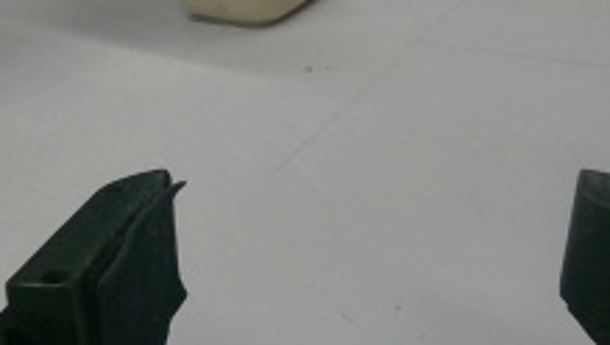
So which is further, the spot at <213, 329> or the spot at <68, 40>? spot at <68, 40>
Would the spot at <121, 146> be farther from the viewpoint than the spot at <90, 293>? yep
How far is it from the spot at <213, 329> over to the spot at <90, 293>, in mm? 115
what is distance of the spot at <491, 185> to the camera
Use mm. 221
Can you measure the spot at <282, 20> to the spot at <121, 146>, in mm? 144
